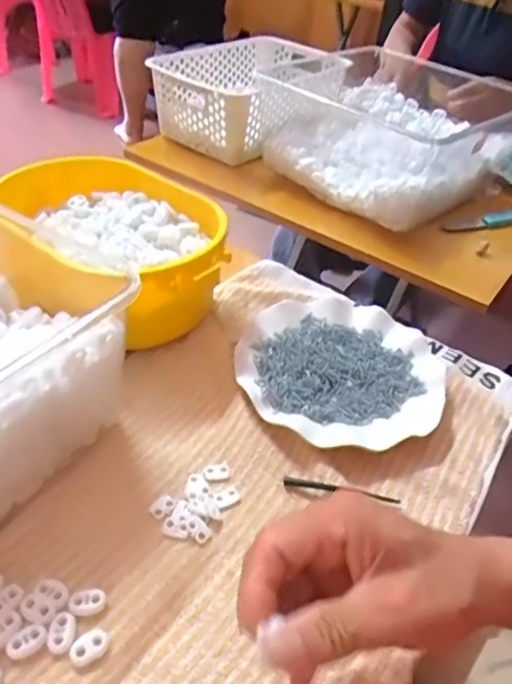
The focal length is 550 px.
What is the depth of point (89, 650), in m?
0.318
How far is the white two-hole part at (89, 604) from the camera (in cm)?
33.8
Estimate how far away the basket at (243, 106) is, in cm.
92.0
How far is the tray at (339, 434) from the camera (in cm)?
50.3
